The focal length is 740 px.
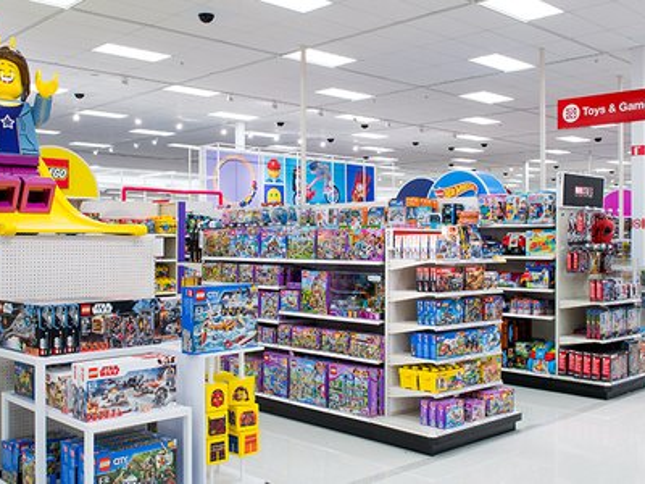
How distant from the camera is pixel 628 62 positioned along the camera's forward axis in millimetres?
10307

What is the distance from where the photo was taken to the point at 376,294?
6.03 meters

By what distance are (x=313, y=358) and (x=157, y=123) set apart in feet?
33.1

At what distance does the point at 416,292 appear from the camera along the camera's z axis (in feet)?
19.5

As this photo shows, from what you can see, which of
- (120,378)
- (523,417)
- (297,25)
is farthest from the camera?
(297,25)

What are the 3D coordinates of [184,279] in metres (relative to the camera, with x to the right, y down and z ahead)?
(-1.35, 0.37, 7.18)

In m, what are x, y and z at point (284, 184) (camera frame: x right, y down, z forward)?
(-0.78, -1.18, 15.18)

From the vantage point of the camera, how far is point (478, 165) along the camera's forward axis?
2443 centimetres

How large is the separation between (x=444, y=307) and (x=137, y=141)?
13.8 meters

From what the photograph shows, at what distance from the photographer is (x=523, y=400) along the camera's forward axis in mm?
7511

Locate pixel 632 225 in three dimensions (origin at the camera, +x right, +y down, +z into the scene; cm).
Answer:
(393, -21, 942)

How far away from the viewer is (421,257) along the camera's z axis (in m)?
6.05

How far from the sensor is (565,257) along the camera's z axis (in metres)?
7.72

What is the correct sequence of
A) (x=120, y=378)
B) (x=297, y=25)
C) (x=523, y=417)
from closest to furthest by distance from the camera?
(x=120, y=378) → (x=523, y=417) → (x=297, y=25)

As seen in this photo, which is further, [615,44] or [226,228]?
[615,44]

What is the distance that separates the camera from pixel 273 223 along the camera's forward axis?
755 cm

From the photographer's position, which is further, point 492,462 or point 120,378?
point 492,462

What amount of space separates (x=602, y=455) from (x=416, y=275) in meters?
1.95

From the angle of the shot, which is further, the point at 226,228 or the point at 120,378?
the point at 226,228

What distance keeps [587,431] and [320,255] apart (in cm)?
275

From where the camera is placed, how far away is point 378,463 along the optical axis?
17.6 feet

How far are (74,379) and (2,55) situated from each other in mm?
2476

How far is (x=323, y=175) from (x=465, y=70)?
5598 millimetres
